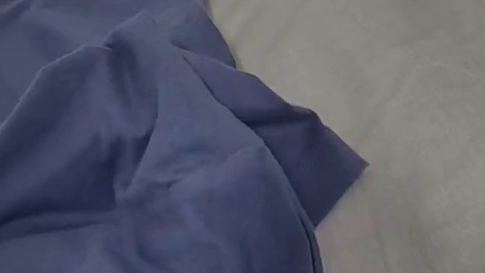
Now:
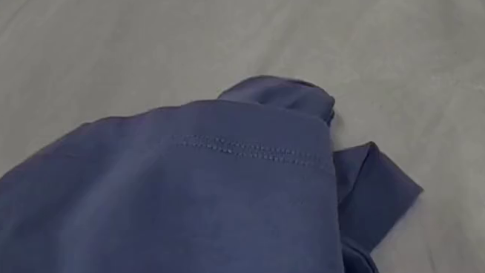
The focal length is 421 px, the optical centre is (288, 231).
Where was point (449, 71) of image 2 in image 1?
[408, 45]
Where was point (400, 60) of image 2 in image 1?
[357, 30]
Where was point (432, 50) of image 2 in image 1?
[391, 22]
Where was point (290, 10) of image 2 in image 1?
out of view
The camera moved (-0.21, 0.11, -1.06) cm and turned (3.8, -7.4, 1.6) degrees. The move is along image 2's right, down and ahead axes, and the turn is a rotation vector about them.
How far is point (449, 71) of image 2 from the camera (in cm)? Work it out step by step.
Same point in image 1: (408, 45)
Lens distortion: too large to triangulate
Depth by eye ≈ 18.2 cm
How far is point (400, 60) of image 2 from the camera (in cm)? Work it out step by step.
Same point in image 1: (357, 30)
Lens distortion: too large to triangulate
Depth by eye ≈ 19.4 cm
